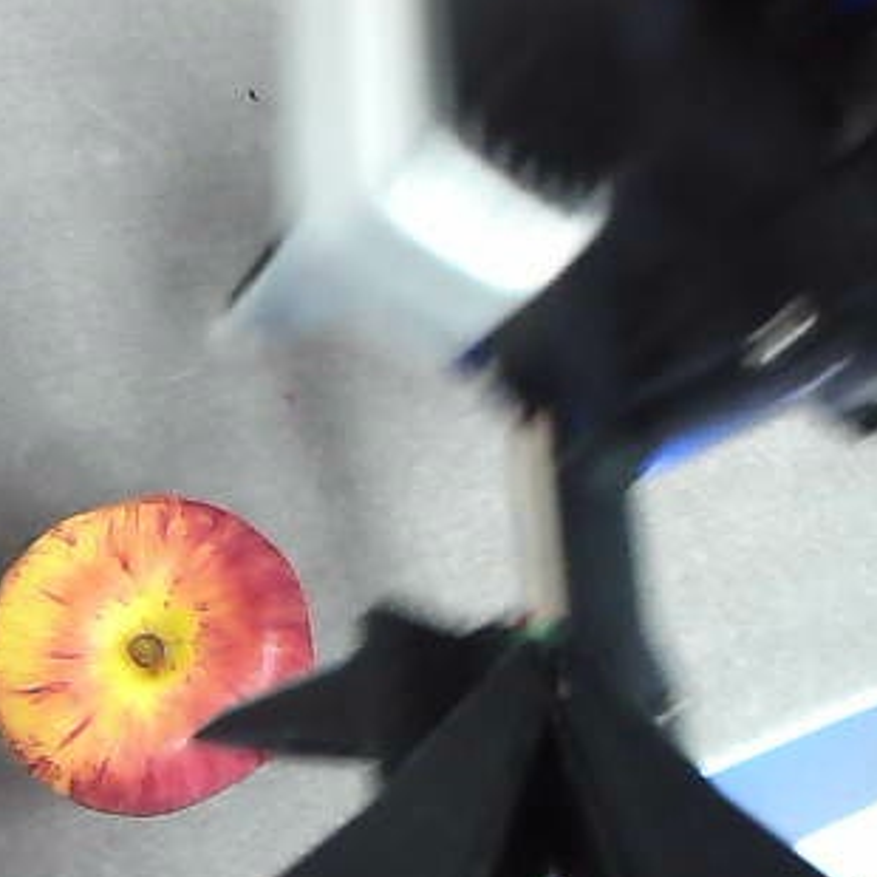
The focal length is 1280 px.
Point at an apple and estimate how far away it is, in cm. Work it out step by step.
Position in the image: (151, 612)
Endpoints: (68, 793), (215, 507)
Size in the image = √((215 - 68)² + (793 - 507)²) = 322 px
Real size ≈ 6.9 cm
Depth = focal length × real size / size in the image = 1280 × 6.9 / 322 = 27.4 cm
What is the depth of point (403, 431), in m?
0.398
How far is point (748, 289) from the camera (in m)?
0.171
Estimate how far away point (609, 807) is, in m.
0.094
